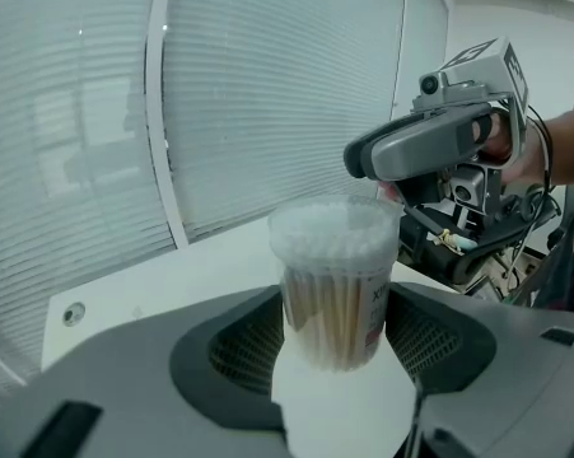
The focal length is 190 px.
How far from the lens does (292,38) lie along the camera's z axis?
39.8 cm

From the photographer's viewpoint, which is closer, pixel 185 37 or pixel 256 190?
pixel 185 37

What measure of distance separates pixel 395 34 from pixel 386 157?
112.1 cm

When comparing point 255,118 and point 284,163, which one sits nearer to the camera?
point 255,118

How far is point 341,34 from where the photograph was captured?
0.453m

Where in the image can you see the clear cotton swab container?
(334, 283)

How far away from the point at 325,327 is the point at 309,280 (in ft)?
0.089

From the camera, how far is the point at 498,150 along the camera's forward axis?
0.288 feet

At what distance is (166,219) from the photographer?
0.474 meters

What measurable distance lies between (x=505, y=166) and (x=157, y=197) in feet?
1.988

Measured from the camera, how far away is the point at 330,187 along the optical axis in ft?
2.666

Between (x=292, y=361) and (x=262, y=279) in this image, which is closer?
(x=292, y=361)

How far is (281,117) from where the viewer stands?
1.729ft

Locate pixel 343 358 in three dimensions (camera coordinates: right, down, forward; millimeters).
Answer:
(25, 67, 88)

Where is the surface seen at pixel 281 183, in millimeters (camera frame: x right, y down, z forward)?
(-20, -153, 649)

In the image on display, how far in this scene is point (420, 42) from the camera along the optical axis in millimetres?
668

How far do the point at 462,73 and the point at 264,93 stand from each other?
19.65 inches

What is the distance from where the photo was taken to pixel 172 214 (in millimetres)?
464
